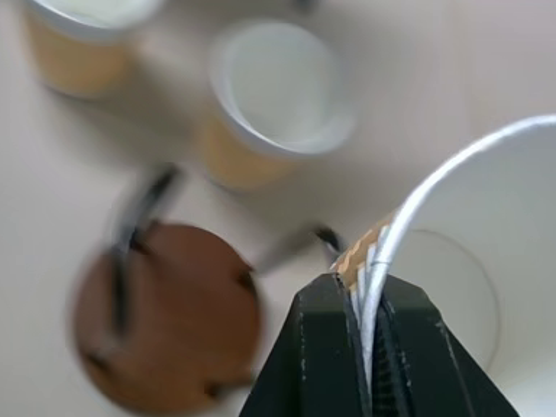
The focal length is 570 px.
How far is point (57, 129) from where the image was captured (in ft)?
1.07

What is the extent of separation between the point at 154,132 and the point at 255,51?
0.08m

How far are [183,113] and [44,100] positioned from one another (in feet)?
0.26

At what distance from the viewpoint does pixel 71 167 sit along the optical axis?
1.058 ft

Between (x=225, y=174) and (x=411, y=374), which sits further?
(x=225, y=174)

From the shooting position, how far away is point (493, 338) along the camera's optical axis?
15.3cm

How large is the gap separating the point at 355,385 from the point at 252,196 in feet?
0.97

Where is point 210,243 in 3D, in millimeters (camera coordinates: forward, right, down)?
(332, -38, 21)

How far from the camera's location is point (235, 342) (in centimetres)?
31.9

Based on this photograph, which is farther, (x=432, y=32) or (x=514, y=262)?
(x=432, y=32)

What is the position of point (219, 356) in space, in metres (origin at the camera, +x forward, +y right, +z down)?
(0.313, -0.032, 0.082)

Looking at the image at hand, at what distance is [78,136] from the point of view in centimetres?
32.9

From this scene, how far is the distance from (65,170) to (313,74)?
147 millimetres

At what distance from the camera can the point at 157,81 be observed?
35.6 cm

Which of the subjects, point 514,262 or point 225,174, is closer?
point 514,262

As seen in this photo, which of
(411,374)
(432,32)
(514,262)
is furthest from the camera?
(432,32)

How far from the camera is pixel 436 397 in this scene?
0.06 m

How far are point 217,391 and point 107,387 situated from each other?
0.06 metres

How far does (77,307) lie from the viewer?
295mm

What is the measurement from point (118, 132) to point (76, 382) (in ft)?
0.47

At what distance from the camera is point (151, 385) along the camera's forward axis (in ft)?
0.97

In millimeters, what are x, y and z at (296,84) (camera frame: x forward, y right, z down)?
(325, 11, -70)

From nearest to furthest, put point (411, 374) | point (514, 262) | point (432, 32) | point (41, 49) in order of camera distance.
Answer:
point (411, 374) < point (514, 262) < point (41, 49) < point (432, 32)
